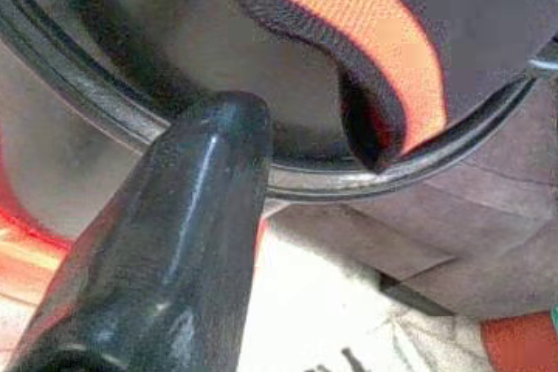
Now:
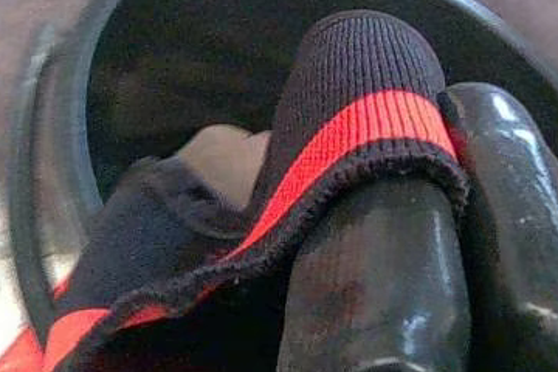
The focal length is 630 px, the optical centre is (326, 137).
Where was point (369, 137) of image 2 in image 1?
moved
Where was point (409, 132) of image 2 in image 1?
moved
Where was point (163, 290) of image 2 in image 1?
on the gripper
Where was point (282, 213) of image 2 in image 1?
on the gripper
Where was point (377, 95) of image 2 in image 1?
moved
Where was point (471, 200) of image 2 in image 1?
on the gripper
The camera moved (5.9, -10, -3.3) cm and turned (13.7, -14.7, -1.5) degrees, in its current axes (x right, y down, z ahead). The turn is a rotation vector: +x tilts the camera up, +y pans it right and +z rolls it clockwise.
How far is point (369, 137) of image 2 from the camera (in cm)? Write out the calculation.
Same point in image 1: it moved, so can't triangulate
Depth: about 6.5 cm
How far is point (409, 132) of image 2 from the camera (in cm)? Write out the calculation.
Same point in image 1: it moved, so can't triangulate
Depth: about 6.6 cm
